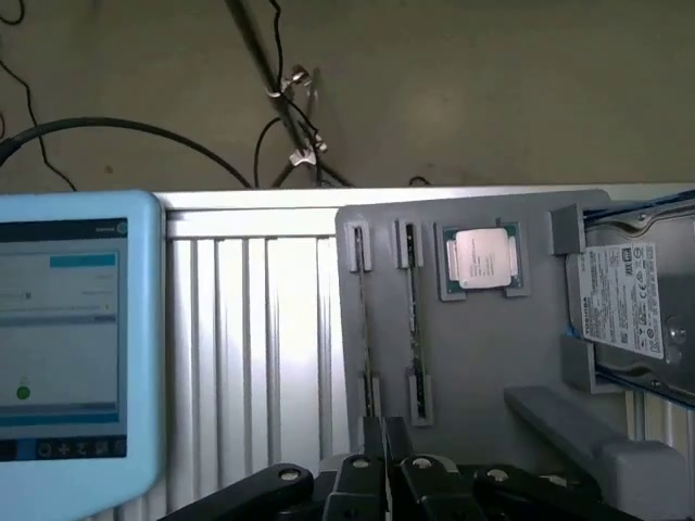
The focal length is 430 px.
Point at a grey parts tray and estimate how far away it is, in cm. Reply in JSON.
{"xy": [489, 341], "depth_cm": 31.5}
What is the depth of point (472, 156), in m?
1.198
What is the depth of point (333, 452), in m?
0.325
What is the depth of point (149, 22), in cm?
122.6
